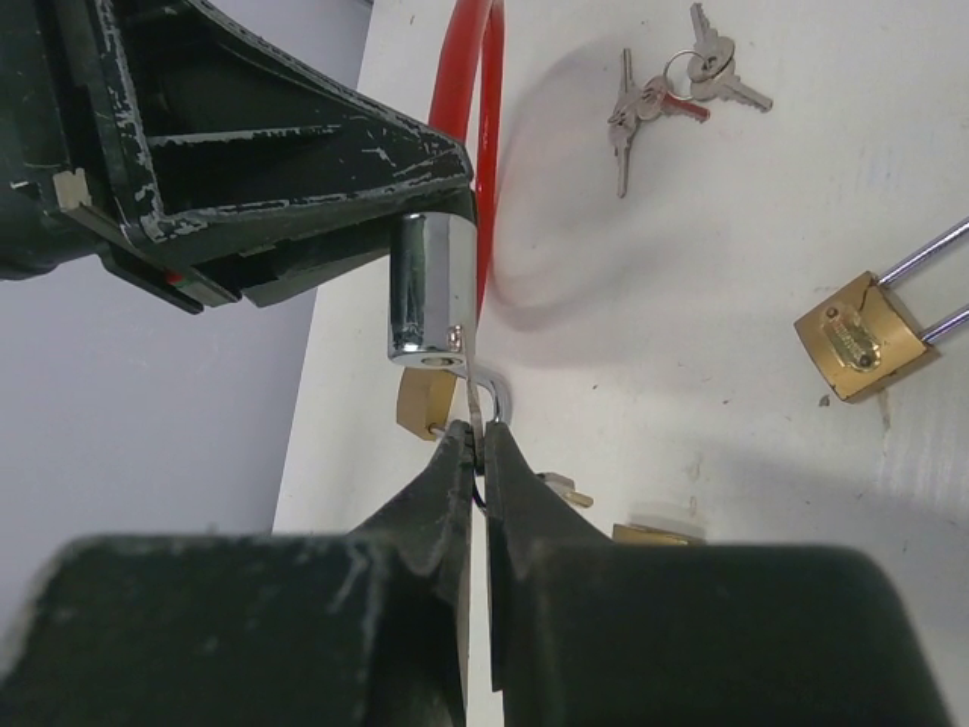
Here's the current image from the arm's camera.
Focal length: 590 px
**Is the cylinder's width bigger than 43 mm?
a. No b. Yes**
a.

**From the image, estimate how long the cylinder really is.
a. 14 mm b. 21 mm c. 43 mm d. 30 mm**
c.

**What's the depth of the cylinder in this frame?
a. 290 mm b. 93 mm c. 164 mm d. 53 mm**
c.

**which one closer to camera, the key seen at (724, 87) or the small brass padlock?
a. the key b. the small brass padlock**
b.

